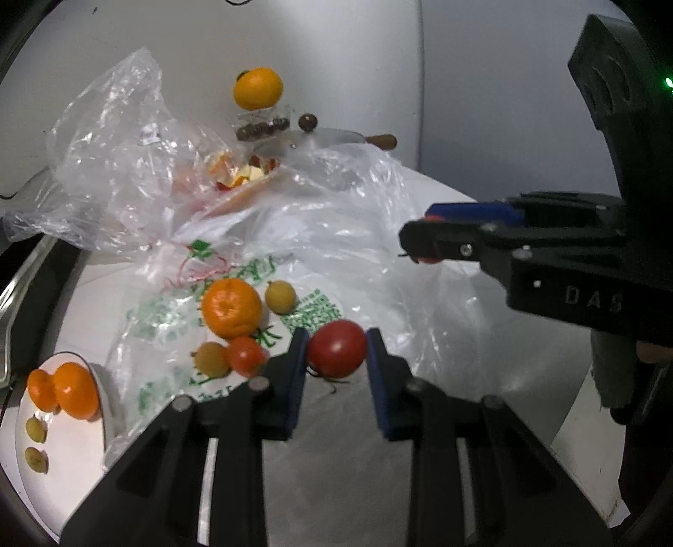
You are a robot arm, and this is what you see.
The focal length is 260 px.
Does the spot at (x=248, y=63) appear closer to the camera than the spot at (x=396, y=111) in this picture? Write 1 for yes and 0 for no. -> 1
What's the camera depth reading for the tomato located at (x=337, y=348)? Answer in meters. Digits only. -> 0.103
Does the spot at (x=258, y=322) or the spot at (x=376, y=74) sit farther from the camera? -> spot at (x=376, y=74)
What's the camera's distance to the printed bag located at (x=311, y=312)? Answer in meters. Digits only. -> 0.199
